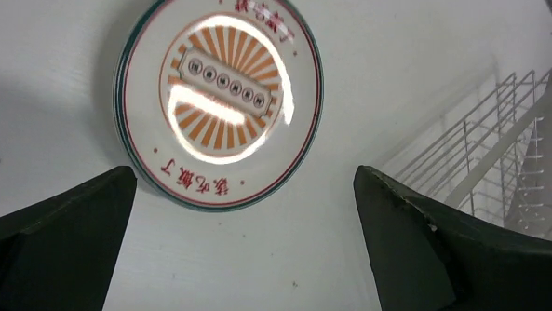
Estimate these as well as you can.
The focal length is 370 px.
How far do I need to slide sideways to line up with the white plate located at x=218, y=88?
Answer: 2.4 cm left, more or less.
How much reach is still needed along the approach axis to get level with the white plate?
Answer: Approx. 12.6 cm.
